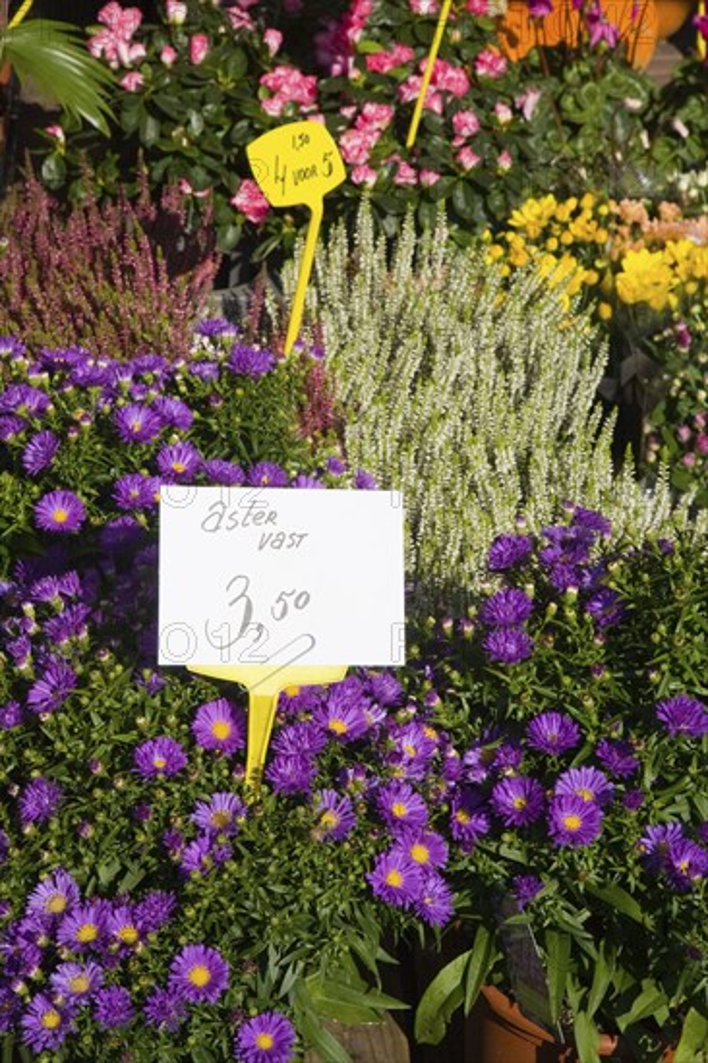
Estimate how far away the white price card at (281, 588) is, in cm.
174.5
